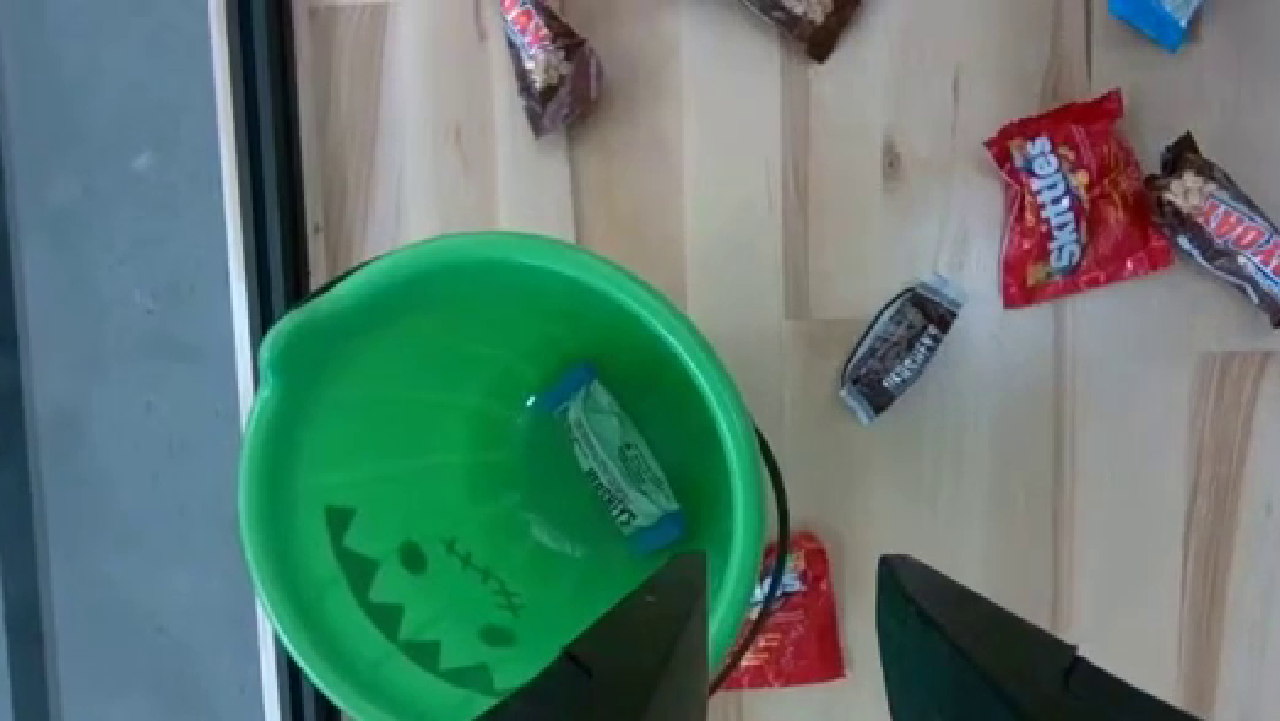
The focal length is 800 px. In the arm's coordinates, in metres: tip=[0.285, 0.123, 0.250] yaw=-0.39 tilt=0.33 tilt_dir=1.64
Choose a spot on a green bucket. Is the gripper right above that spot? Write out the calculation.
Green bucket: pixel (484, 467)
Where the gripper would land: (831, 460)
Offset right in the image ≈ -0.158 m
Offset up in the image ≈ -0.003 m
Image right, in the arm's axes = (cos(yaw), sin(yaw)) = (cos(-0.39), sin(-0.39)) = (0.925, -0.380)
Image up, in the arm's axes = (-sin(yaw), cos(yaw)) = (0.380, 0.925)
Move = offset right × image right + offset up × image up = -0.158 × (0.925, -0.380) + (-0.003) × (0.380, 0.925) = (-0.147, 0.057) m
Target = tip + move = (0.285, 0.123) + (-0.147, 0.057) = (0.138, 0.180) m
Length of the move = √((-0.147)² + 0.057²) = 0.158 m
Lined up (within 0.02 m)? 0.158 ≥ 0.02, so no
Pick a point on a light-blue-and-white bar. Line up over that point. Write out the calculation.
Light-blue-and-white bar: pixel (606, 462)
Where the gripper would land: (831, 460)
Offset right in the image ≈ -0.097 m
Offset up in the image ≈ 0.000 m
Image right, in the arm's axes = (cos(yaw), sin(yaw)) = (cos(-0.39), sin(-0.39)) = (0.925, -0.380)
Image up, in the arm's axes = (-sin(yaw), cos(yaw)) = (0.380, 0.925)
Move = offset right × image right + offset up × image up = -0.097 × (0.925, -0.380) + 0.000 × (0.380, 0.925) = (-0.090, 0.037) m
Target = tip + move = (0.285, 0.123) + (-0.090, 0.037) = (0.195, 0.160) m
Length of the move = √((-0.090)² + 0.037²) = 0.097 m
Lined up to begin with (within 0.02 m)? 0.097 ≥ 0.02, so no
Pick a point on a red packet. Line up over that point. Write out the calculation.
Red packet: pixel (790, 624)
Where the gripper would land: (831, 460)
Offset right in the image ≈ -0.018 m
Offset up in the image ≈ -0.074 m
Image right, in the arm's axes = (cos(yaw), sin(yaw)) = (cos(-0.39), sin(-0.39)) = (0.925, -0.380)
Image up, in the arm's axes = (-sin(yaw), cos(yaw)) = (0.380, 0.925)
Move = offset right × image right + offset up × image up = -0.018 × (0.925, -0.380) + (-0.074) × (0.380, 0.925) = (-0.045, -0.062) m
Target = tip + move = (0.285, 0.123) + (-0.045, -0.062) = (0.240, 0.061) m
Length of the move = √((-0.045)² + (-0.062)²) = 0.077 m
Lined up to begin with (within 0.02 m)? 0.077 ≥ 0.02, so no
